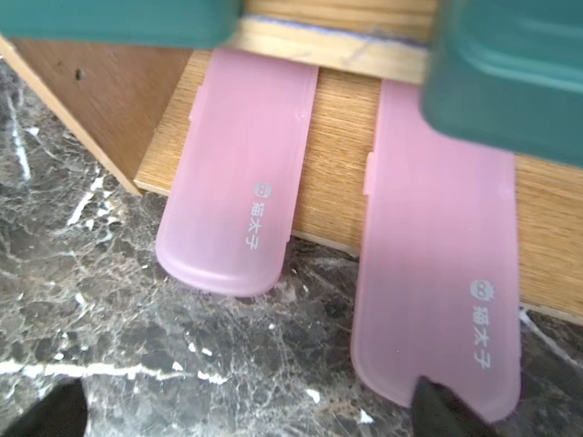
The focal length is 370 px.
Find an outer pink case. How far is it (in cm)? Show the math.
Location: (225, 228)
Opposite edges: (180, 158), (297, 187)
Apparent size = sqrt((297 - 180)^2 + (187 - 158)^2) = 121 px
Real size: about 7.3 cm
Depth = focal length * real size / apparent size = 370 * 7.3 / 121 = 22.3 cm
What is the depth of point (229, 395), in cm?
21.6
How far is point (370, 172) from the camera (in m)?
0.22
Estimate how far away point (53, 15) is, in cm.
8.9
